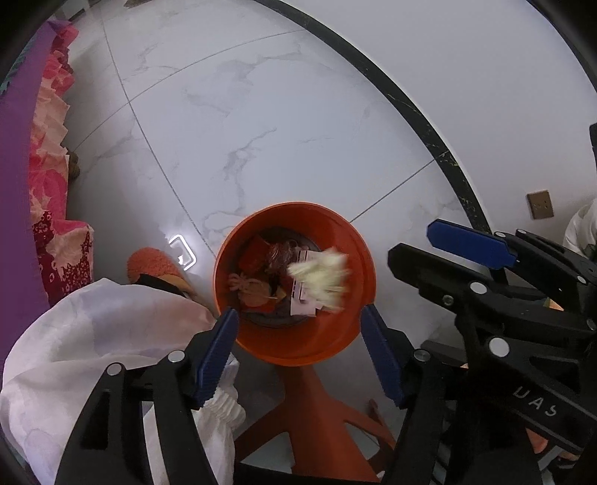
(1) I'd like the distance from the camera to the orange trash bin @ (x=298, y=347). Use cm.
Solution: 35.3 cm
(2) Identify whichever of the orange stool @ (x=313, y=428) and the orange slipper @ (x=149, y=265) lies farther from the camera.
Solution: The orange slipper
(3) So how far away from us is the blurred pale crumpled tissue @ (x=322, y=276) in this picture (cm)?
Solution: 46.7 cm
